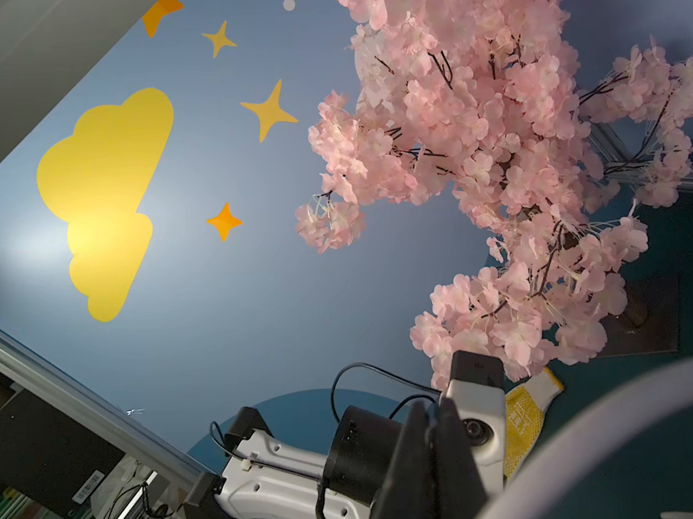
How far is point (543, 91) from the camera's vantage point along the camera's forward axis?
422 mm

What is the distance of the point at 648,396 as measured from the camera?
5.0 centimetres

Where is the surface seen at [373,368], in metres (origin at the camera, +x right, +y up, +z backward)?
(0.066, -0.208, -0.855)

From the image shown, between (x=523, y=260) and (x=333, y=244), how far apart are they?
22.0 cm

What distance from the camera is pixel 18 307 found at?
2.639 feet

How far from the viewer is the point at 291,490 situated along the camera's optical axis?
44.9 centimetres

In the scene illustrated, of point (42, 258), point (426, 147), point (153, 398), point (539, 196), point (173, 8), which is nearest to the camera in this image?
point (539, 196)

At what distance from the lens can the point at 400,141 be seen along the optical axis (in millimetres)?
498

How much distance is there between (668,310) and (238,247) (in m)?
0.763

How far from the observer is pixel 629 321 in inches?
23.35

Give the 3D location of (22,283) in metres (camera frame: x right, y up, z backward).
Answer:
(-0.533, -0.028, -0.796)

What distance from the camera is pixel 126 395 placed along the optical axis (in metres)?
0.846

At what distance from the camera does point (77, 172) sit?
763 mm

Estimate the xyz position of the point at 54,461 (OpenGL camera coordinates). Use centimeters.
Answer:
(-55.4, -36.0, -96.1)

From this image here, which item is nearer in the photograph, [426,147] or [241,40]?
[426,147]

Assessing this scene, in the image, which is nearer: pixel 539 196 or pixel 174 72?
pixel 539 196

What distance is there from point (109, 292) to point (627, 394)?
2.881ft

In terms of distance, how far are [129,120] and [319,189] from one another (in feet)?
1.111

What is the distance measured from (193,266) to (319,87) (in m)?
0.390

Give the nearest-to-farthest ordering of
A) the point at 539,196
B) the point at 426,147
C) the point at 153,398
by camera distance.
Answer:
the point at 539,196 → the point at 426,147 → the point at 153,398

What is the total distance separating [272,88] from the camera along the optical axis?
29.15 inches

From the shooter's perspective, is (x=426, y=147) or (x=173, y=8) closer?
(x=426, y=147)

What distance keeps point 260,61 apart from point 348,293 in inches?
17.61
